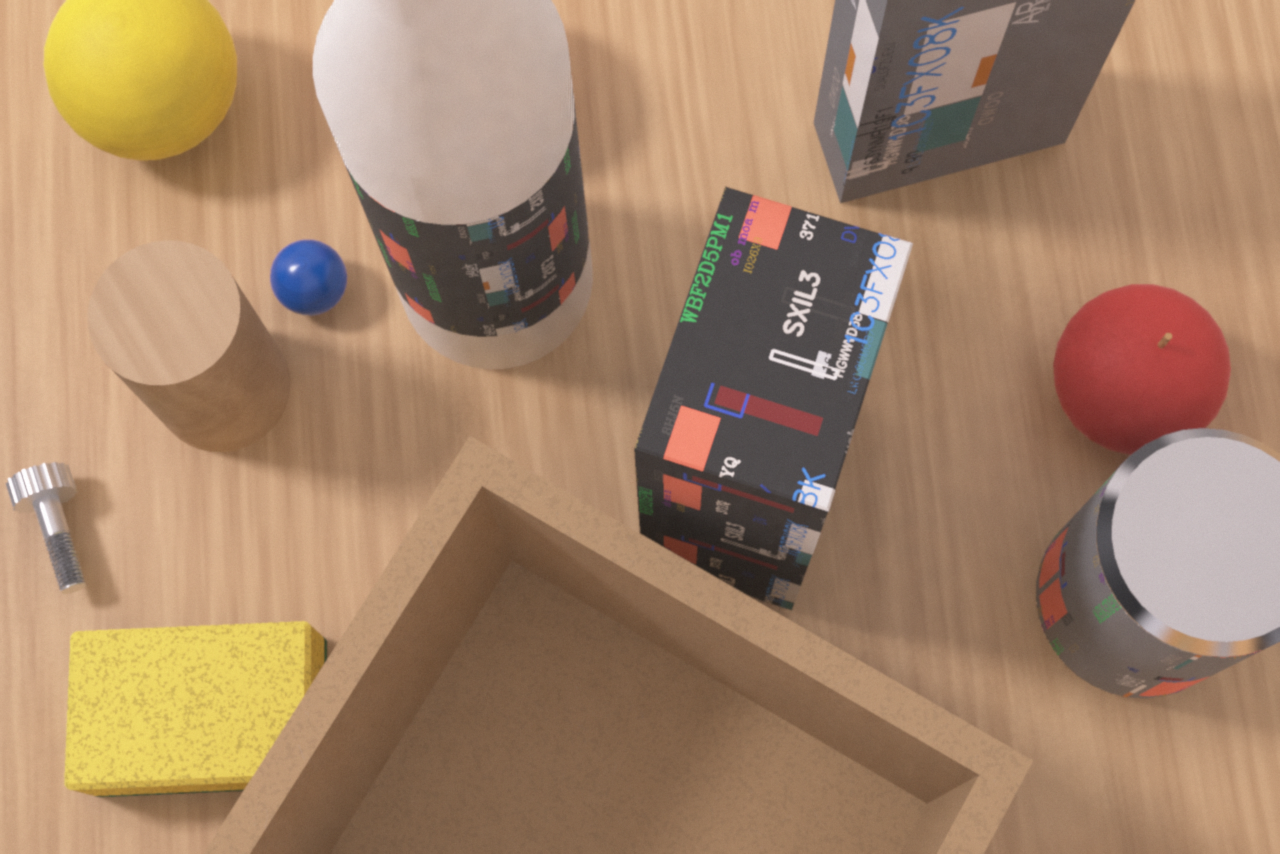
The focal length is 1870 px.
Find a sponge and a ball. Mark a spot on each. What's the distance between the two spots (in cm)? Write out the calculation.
Sponge: at (182, 704), depth ≈ 65.3 cm
Ball: at (141, 73), depth ≈ 68.6 cm
Gap across the image ≈ 22.8 cm
Depth gap = 68.6 - 65.3 = 3.3 cm
Distance = √(gap across the image² + depth gap²) = √(22.8² + 3.3²) = 23.0 cm
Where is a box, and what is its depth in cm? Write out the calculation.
Location: (763, 391)
Edge pixels: (663, 364), (854, 427)
Size in pixels = √((854 - 663)² + (427 - 364)²) = 201 px
Real size ≈ 5.9 cm
Distance = focal length × real size / size in pixels = 1870 × 5.9 / 201 = 54.9 cm
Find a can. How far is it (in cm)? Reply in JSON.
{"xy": [1168, 566], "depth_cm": 58.6}
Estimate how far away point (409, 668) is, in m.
0.630
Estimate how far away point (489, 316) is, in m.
0.662
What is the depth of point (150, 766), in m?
0.647
